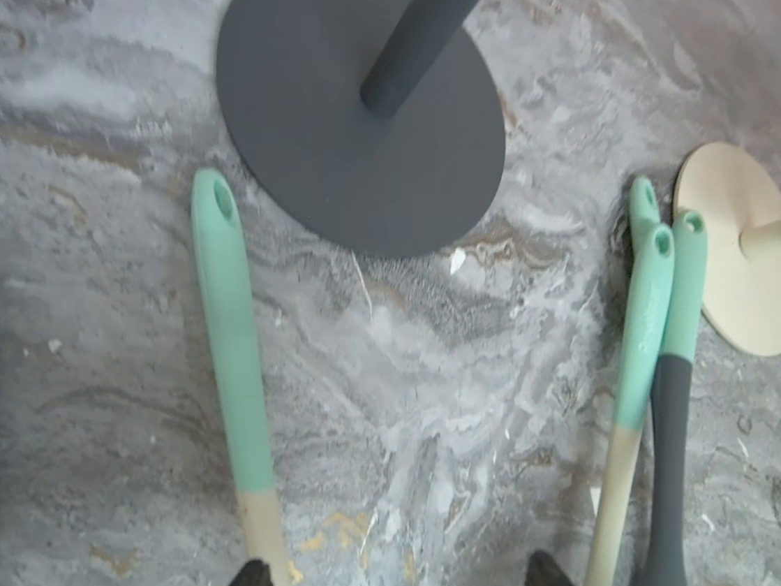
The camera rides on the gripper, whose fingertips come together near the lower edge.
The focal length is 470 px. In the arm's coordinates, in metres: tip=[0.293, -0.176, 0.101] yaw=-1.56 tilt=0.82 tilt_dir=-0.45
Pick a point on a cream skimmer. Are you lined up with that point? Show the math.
Cream skimmer: at (260, 505)
Where the gripper would land if lowered straight down: (300, 514)
Error right in the picture ≈ -0.017 m
Error up in the picture ≈ 0.005 m
Picture right, in the arm's axes = (cos(yaw), sin(yaw)) = (cos(-1.56), sin(-1.56)) = (0.011, -1.000)
Picture up, in the arm's axes = (-sin(yaw), cos(yaw)) = (1.000, 0.011)
Move = error right · picture right + error up · picture up = -0.017 · (0.011, -1.000) + 0.005 · (1.000, 0.011) = (0.005, 0.017) m
Target = tip + move = (0.293, -0.176) + (0.005, 0.017) = (0.298, -0.159) m
Distance to move = √(0.005² + 0.017²) = 0.018 m
Lined up (within 0.02 m)? 0.018 < 0.02, so yes
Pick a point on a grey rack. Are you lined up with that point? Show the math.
Grey rack: at (359, 122)
Where the gripper would land if lowered straight down: (300, 514)
Error right in the picture ≈ 0.017 m
Error up in the picture ≈ 0.152 m
Picture right, in the arm's axes = (cos(yaw), sin(yaw)) = (cos(-1.56), sin(-1.56)) = (0.011, -1.000)
Picture up, in the arm's axes = (-sin(yaw), cos(yaw)) = (1.000, 0.011)
Move = error right · picture right + error up · picture up = 0.017 · (0.011, -1.000) + 0.152 · (1.000, 0.011) = (0.152, -0.015) m
Target = tip + move = (0.293, -0.176) + (0.152, -0.015) = (0.445, -0.191) m
Distance to move = √(0.152² + (-0.015)²) = 0.153 m
Lined up (within 0.02 m)? 0.153 ≥ 0.02, so no
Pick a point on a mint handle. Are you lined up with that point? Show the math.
Mint handle: at (232, 331)
Where the gripper would land if lowered straight down: (300, 514)
Error right in the picture ≈ -0.030 m
Error up in the picture ≈ 0.058 m
Picture right, in the arm's axes = (cos(yaw), sin(yaw)) = (cos(-1.56), sin(-1.56)) = (0.011, -1.000)
Picture up, in the arm's axes = (-sin(yaw), cos(yaw)) = (1.000, 0.011)
Move = error right · picture right + error up · picture up = -0.030 · (0.011, -1.000) + 0.058 · (1.000, 0.011) = (0.058, 0.031) m
Target = tip + move = (0.293, -0.176) + (0.058, 0.031) = (0.351, -0.145) m
Distance to move = √(0.058² + 0.031²) = 0.066 m
Lined up (within 0.02 m)? 0.066 ≥ 0.02, so no
